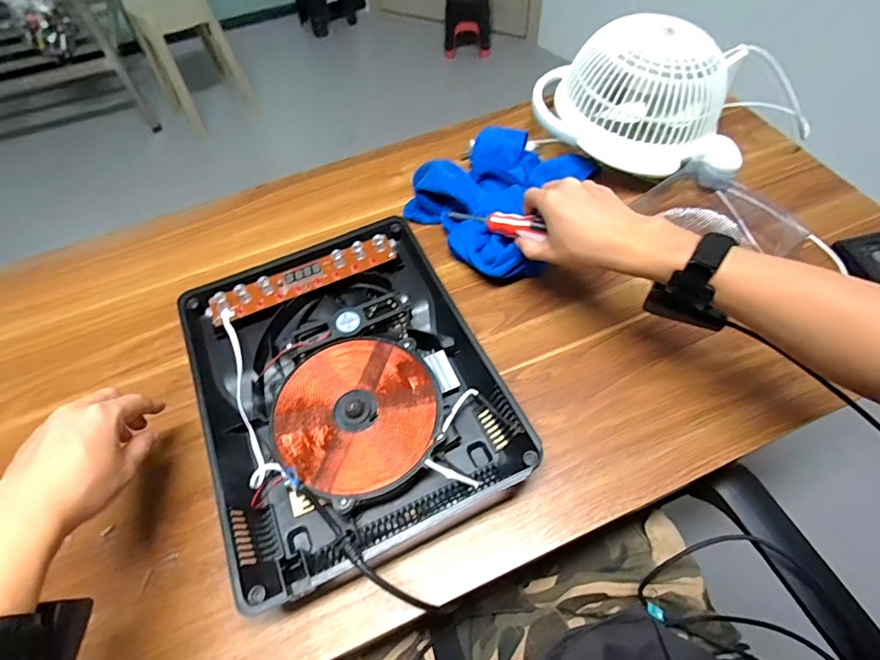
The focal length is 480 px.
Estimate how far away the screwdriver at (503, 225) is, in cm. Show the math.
Edges: (448, 217), (545, 226)
True size across the line of sight ≈ 11.6 cm
Size in pixels = √((545 − 448)² + (226 − 217)²) = 97 px
Depth = focal length × true size / size in pixels = 480 × 11.6 / 97 = 57.4 cm
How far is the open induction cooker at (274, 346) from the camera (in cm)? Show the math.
Edges: (225, 558), (542, 443)
True size across the line of sight ≈ 34.3 cm
Size in pixels = √((542 − 225)² + (558 − 443)²) = 337 px
Depth = focal length × true size / size in pixels = 480 × 34.3 / 337 = 48.9 cm
